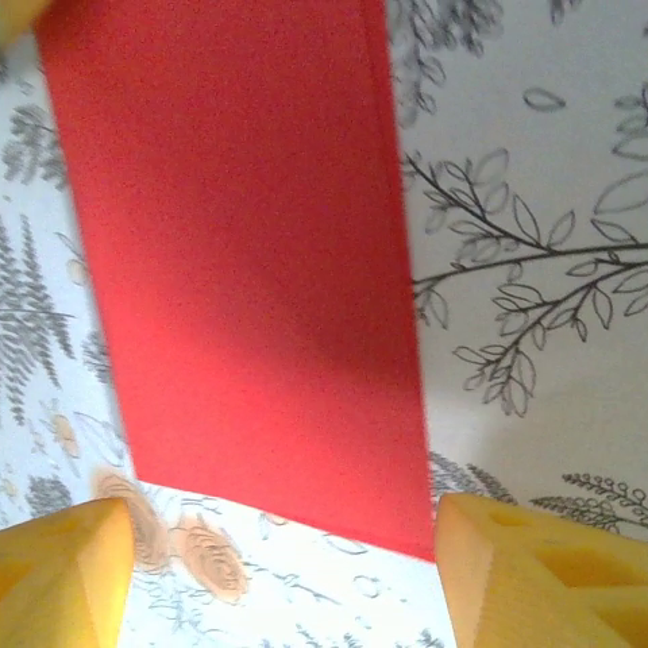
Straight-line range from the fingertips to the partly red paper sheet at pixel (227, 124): eight centimetres.
